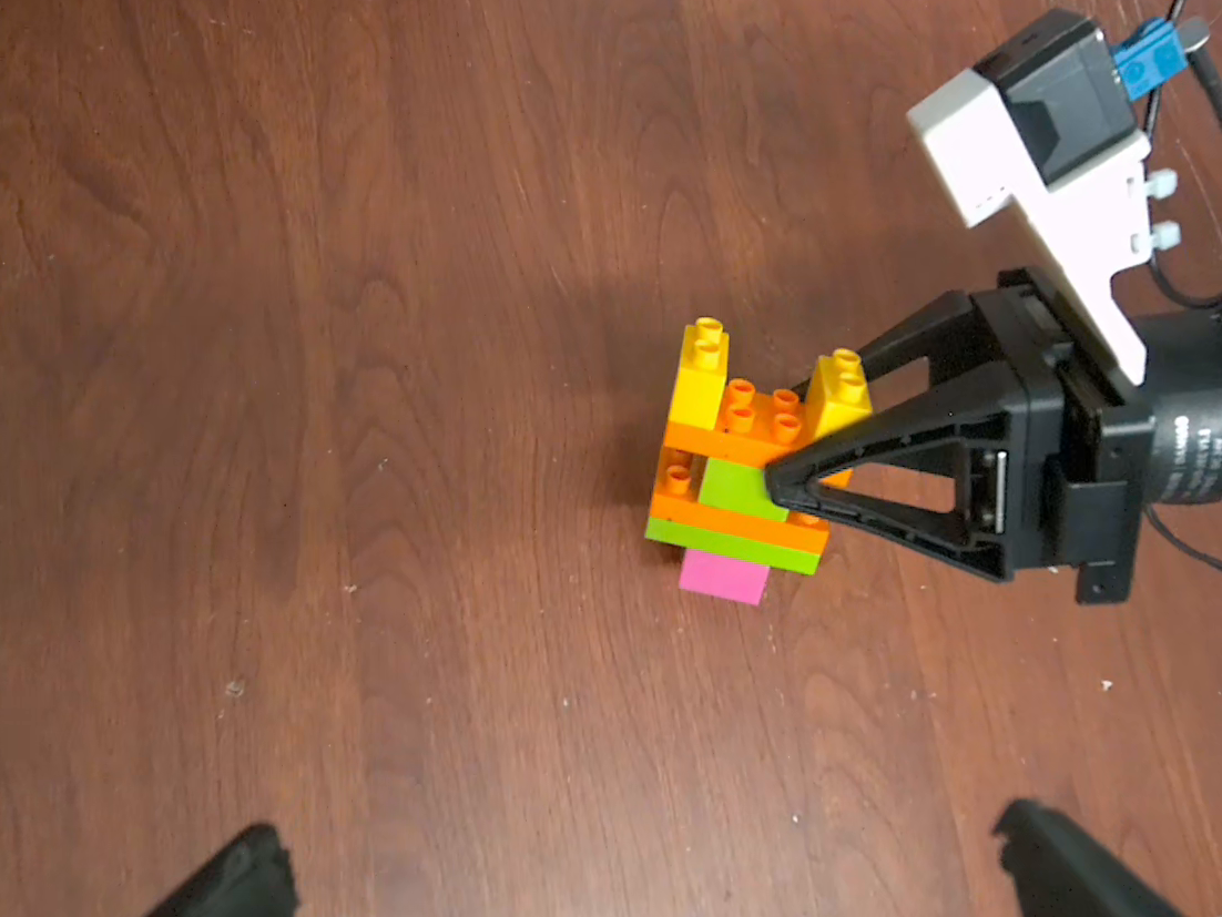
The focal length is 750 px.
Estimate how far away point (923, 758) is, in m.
0.319
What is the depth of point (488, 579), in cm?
28.1
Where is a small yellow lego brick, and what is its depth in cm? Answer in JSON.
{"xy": [702, 367], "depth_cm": 25.9}
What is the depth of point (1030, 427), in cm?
21.9
